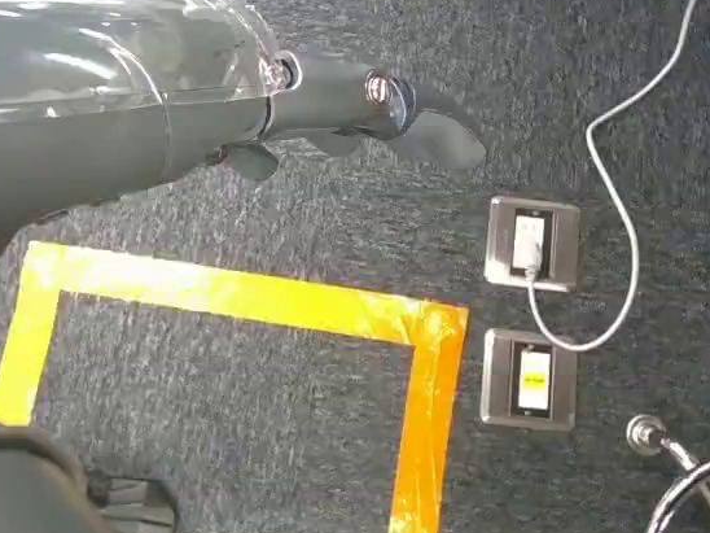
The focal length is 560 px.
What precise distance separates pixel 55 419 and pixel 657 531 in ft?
2.358

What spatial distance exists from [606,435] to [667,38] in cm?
53.5

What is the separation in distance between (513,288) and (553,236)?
86 millimetres

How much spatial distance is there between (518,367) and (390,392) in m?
0.164

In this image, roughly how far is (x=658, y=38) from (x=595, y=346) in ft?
1.416

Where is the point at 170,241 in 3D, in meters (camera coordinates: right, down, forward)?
(-0.252, -0.034, 0.746)

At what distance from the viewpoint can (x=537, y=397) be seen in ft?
2.295

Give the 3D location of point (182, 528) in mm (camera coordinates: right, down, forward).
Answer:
(-218, 330, 696)

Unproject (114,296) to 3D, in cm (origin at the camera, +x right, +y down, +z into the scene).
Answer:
(-32.5, 4.0, 73.8)

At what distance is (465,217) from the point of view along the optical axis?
28.99 inches

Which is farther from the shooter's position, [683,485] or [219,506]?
[219,506]

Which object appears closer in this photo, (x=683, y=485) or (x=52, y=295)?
(x=683, y=485)

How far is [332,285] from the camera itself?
2.398 feet

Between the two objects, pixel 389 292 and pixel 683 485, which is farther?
pixel 389 292

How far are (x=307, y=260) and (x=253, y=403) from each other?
199 mm

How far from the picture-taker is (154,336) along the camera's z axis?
0.729 meters

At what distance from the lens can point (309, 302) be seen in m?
0.729

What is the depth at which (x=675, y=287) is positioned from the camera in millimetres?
711

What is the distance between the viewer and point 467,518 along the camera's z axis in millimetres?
685

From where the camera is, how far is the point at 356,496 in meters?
0.694

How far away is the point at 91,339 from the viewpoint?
2.399 feet
